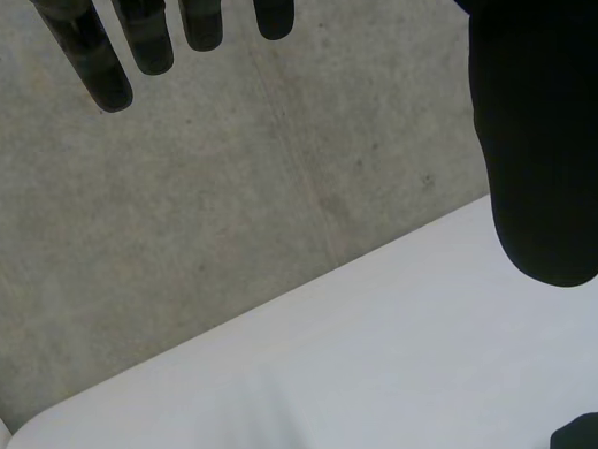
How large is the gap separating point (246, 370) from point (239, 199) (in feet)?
0.861

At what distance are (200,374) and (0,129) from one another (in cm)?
43.3

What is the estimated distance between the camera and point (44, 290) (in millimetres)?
660

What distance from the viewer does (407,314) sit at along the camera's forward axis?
58.6 centimetres

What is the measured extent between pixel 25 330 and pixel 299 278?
0.427 m

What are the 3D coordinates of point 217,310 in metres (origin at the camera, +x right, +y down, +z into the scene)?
(-0.133, 0.140, 0.742)

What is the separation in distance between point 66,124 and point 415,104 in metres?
0.554

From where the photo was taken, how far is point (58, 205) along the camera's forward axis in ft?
2.104

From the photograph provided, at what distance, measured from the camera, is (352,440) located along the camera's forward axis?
42.5cm

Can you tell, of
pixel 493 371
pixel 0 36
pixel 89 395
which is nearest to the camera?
pixel 493 371

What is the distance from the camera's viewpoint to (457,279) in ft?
2.050

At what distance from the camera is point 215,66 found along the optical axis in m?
0.666

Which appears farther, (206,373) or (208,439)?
(206,373)

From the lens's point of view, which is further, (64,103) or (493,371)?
(64,103)

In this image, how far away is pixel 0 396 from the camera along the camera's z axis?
26.42 inches

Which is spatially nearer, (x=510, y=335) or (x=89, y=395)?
(x=510, y=335)

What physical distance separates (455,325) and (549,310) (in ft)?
0.336

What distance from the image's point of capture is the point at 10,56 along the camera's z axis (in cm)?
58.5

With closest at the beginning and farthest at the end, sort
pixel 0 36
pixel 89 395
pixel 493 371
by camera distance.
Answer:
pixel 493 371, pixel 0 36, pixel 89 395

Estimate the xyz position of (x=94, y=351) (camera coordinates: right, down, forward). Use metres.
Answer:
(-0.318, 0.198, 0.698)

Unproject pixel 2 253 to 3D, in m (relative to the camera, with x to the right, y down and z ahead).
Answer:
(-0.424, 0.042, 0.634)

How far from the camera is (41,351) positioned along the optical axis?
0.676 m

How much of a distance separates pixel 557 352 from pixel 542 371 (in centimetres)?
3.1
